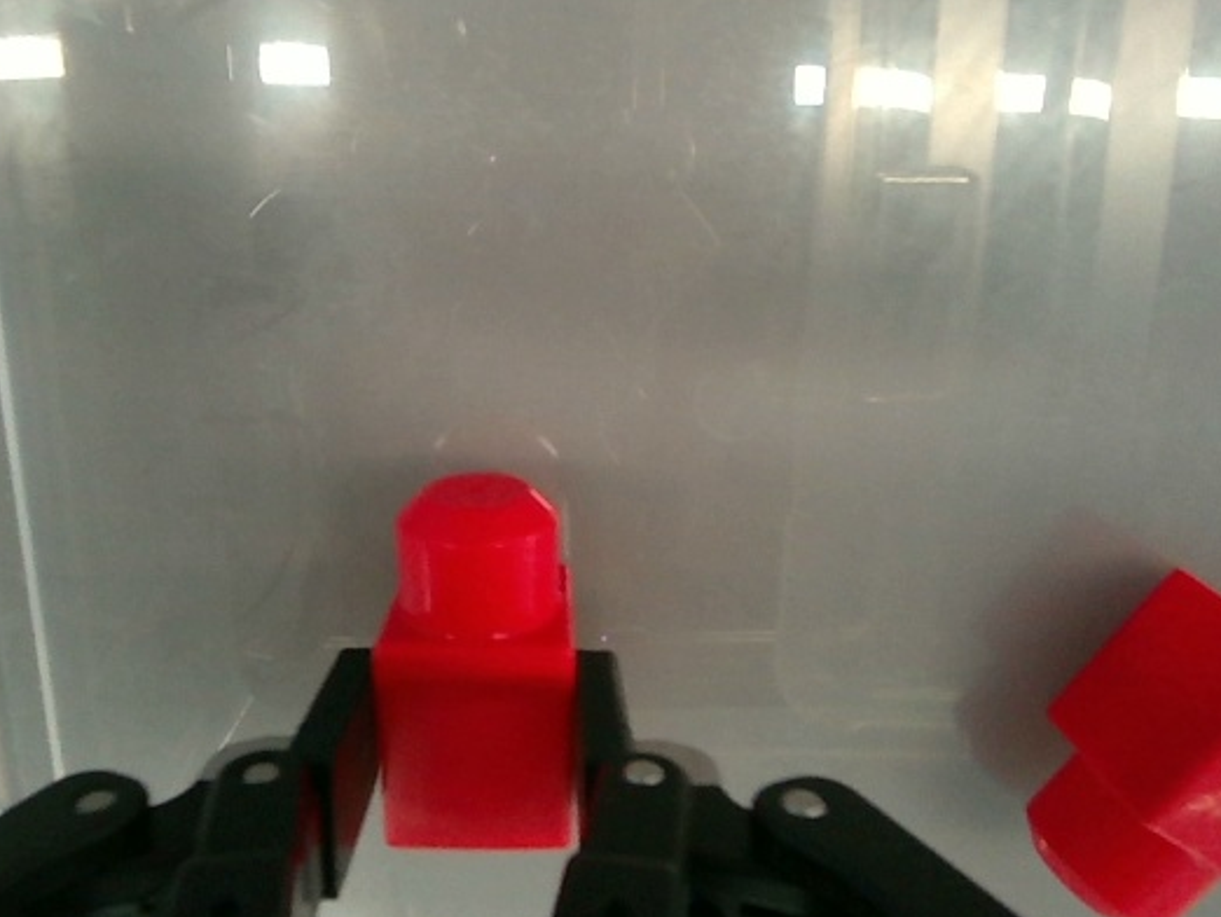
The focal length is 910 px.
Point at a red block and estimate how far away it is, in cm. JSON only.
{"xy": [471, 695], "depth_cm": 13.6}
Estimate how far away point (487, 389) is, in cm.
15.8
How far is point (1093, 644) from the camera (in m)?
0.166
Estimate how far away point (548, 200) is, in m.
0.149
